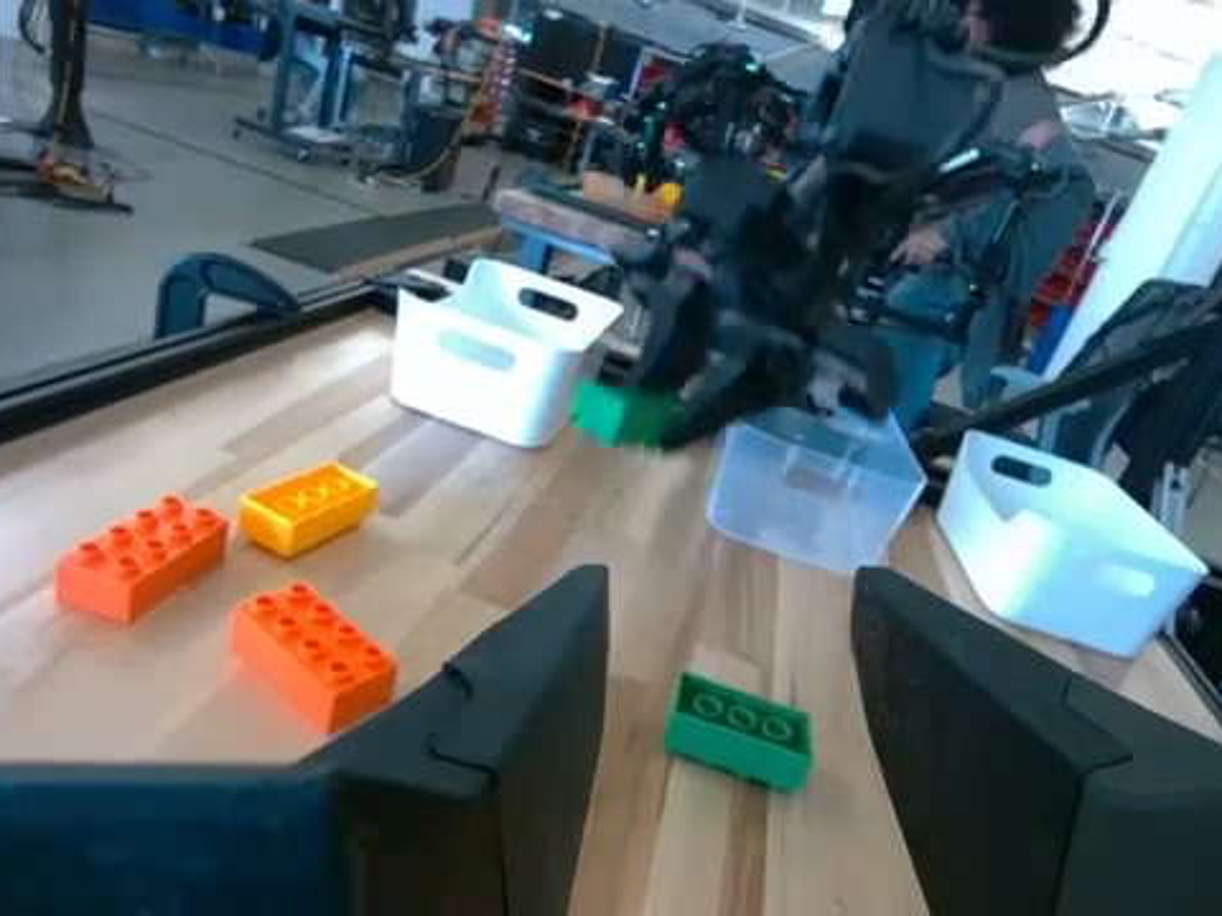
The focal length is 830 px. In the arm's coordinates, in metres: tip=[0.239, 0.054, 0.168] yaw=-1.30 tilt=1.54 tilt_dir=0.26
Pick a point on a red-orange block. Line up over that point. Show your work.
Red-orange block: at (304, 647)
Going straight down, the gripper lands: below the picture
Error right in the picture: about -0.108 m
Error up in the picture: about 0.172 m
Picture right, in the arm's axes = (cos(yaw), sin(yaw)) = (cos(-1.30), sin(-1.30)) = (0.267, -0.964)
Picture up, in the arm's axes = (-sin(yaw), cos(yaw)) = (0.964, 0.267)
Move = error right * picture right + error up * picture up = -0.108 * (0.267, -0.964) + 0.172 * (0.964, 0.267) = (0.137, 0.150) m
New position = tip + move = (0.239, 0.054) + (0.137, 0.150) = (0.376, 0.204) m
Length of the move = sqrt(0.137^2 + 0.150^2) = 0.203 m
Already lined up (within 0.02 m)? 0.203 >= 0.02, so no
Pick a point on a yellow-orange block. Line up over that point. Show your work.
Yellow-orange block: at (316, 505)
Going straight down, the gripper lands: below the picture
Error right in the picture: about -0.146 m
Error up in the picture: about 0.278 m
Picture right, in the arm's axes = (cos(yaw), sin(yaw)) = (cos(-1.30), sin(-1.30)) = (0.267, -0.964)
Picture up, in the arm's axes = (-sin(yaw), cos(yaw)) = (0.964, 0.267)
Move = error right * picture right + error up * picture up = -0.146 * (0.267, -0.964) + 0.278 * (0.964, 0.267) = (0.229, 0.215) m
New position = tip + move = (0.239, 0.054) + (0.229, 0.215) = (0.468, 0.269) m
Length of the move = sqrt(0.229^2 + 0.215^2) = 0.314 m
Already lined up (within 0.02 m)? 0.314 >= 0.02, so no
